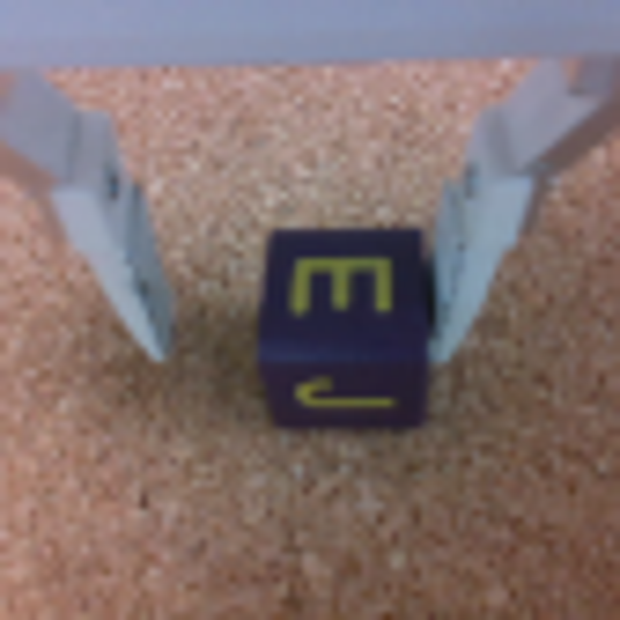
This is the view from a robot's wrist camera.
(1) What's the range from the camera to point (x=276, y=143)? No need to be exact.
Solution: 0.24m, roughly.
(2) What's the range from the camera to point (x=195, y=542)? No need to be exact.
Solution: 0.17m, roughly.
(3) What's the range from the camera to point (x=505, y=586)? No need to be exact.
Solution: 0.16m, roughly.
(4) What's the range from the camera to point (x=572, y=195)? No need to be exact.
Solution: 0.22m, roughly.
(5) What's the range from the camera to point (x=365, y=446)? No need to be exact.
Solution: 0.18m, roughly.
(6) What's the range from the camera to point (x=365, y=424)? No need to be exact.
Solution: 0.18m, roughly.
